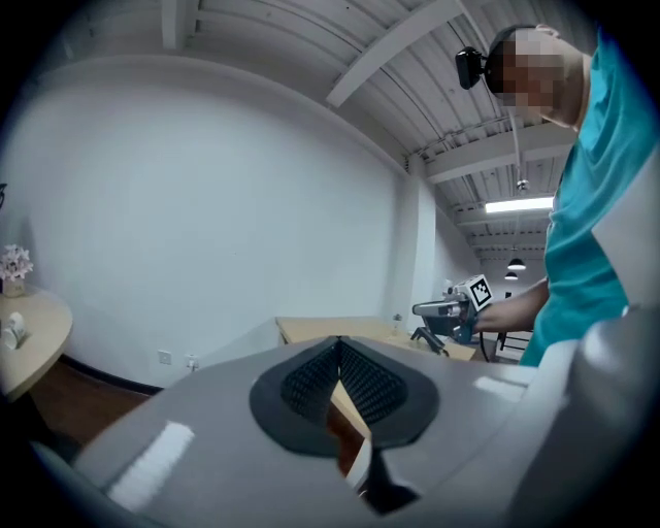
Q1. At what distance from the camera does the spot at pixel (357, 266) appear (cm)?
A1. Roughly 138.9cm from the viewpoint.

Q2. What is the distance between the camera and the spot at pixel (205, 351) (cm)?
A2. The camera is 72.7cm from the spot at pixel (205, 351).

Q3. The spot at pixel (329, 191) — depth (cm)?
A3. It's 119.7cm away.

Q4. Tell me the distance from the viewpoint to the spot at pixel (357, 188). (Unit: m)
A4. It's about 1.365m away.

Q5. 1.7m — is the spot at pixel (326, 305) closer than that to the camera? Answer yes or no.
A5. Yes

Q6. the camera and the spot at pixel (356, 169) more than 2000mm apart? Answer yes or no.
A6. No

